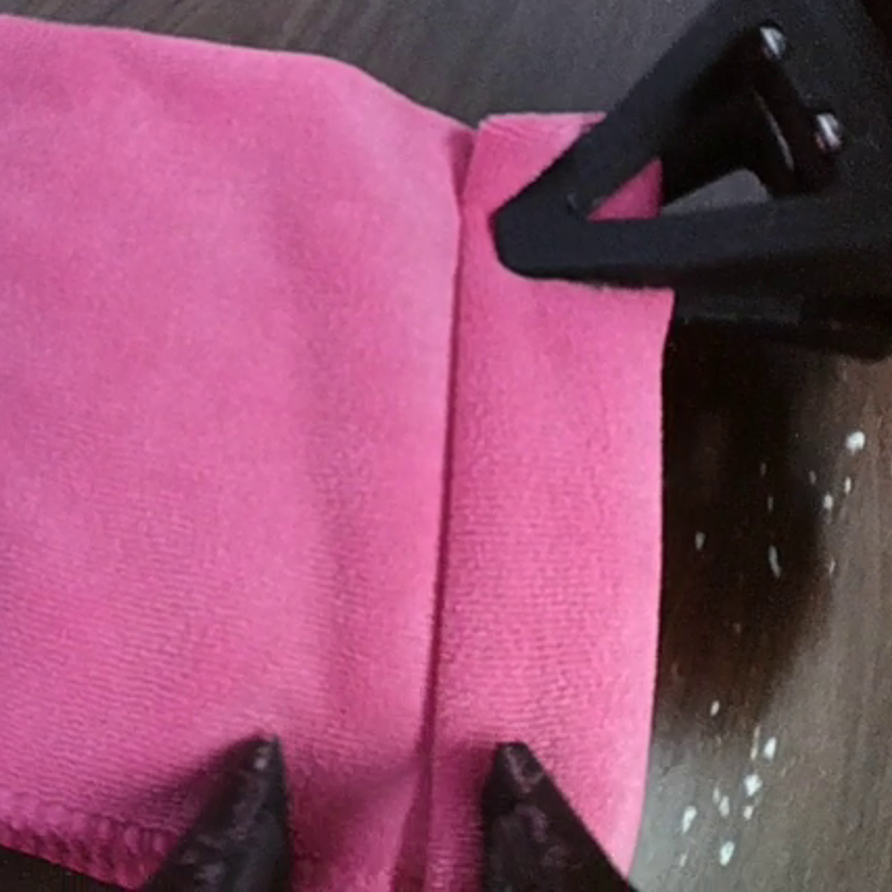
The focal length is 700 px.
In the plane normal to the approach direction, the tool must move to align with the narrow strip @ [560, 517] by 3 centimeters right and 3 centimeters up.
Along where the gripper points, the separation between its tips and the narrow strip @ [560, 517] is 2 centimeters.
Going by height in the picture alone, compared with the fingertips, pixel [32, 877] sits lower.
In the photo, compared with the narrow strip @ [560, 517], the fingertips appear lower.
